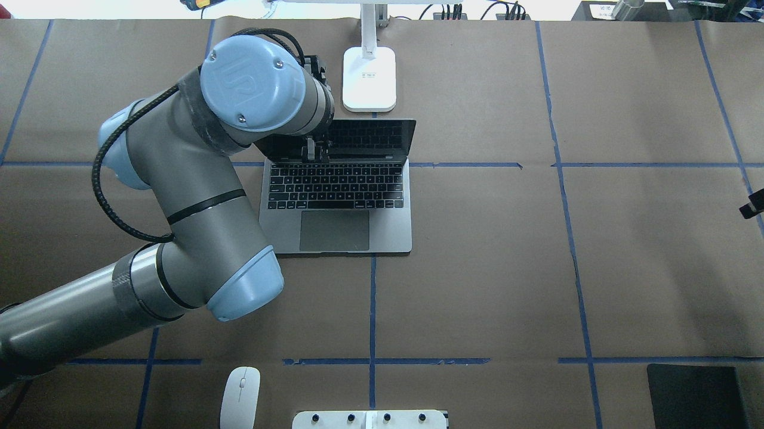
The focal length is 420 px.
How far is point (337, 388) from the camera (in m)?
0.74
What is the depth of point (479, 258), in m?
0.82
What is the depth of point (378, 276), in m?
0.81
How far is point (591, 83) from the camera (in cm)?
97.8
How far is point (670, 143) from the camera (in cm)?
92.7
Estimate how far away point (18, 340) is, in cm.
40.1
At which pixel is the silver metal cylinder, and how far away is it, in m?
(624, 10), 1.076 m
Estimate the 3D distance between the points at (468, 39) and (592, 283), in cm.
63.4
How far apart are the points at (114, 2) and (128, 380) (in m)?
1.06
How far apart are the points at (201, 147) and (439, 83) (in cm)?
71.7
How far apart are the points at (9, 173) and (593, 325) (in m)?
1.22
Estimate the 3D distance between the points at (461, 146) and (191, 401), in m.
0.72
